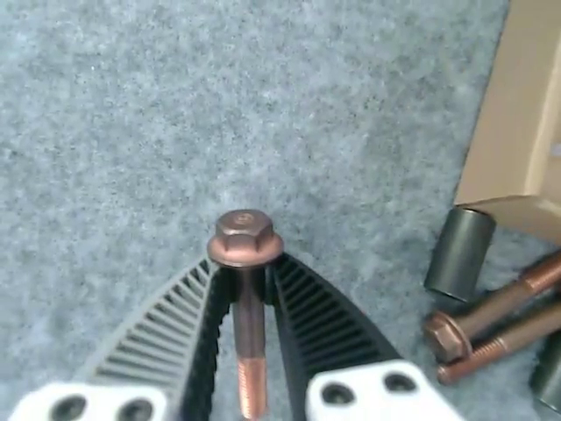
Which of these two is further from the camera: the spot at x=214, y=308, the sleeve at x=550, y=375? The sleeve at x=550, y=375
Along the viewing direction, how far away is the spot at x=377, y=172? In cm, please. 16.7 cm
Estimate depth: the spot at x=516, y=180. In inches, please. 5.3 in
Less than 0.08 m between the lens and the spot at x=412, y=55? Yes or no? No
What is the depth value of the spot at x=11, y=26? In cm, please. 16.0 cm
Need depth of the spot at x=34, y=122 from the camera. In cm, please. 15.8 cm
